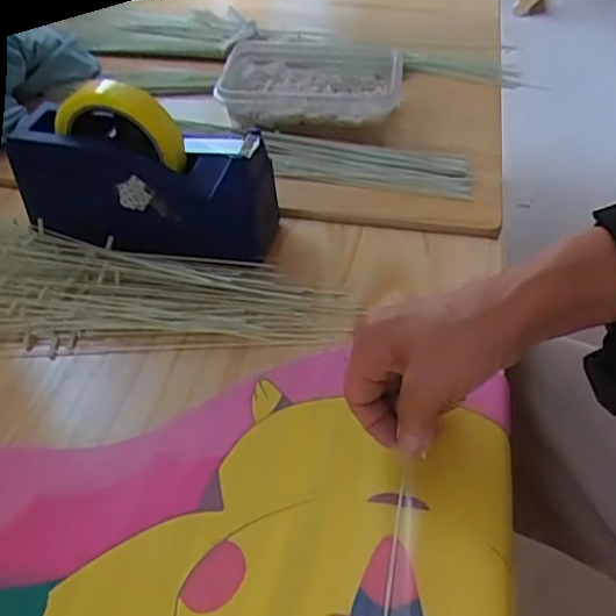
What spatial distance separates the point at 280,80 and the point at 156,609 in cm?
52.5

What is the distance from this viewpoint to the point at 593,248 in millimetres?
339

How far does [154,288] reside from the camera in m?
0.505

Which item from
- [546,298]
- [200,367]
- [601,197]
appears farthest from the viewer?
[601,197]

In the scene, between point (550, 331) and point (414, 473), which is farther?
point (414, 473)

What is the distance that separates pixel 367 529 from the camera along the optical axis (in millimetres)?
384

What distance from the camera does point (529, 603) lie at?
791mm

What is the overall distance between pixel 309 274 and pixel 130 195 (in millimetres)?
151

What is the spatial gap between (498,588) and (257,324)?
0.775ft

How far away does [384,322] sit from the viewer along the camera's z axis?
0.361m

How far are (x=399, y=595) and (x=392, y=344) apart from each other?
13.3 centimetres

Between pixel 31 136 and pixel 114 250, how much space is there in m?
0.105

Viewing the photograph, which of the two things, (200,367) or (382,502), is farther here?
(200,367)

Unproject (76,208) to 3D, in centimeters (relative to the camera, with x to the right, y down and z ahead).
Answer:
(-18.4, -7.9, 52.3)

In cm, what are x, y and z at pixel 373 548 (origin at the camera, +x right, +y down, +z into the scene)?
(3.7, 13.6, 37.6)

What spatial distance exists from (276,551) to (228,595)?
0.035 m

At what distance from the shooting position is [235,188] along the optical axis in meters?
0.494

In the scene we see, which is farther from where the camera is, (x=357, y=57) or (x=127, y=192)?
(x=357, y=57)

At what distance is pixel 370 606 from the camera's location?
35.3 centimetres

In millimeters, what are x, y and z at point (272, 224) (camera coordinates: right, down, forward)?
(-29, -68, 544)

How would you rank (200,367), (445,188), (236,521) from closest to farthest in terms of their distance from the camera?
(236,521)
(200,367)
(445,188)

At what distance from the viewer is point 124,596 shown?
0.358 meters

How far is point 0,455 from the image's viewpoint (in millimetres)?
414
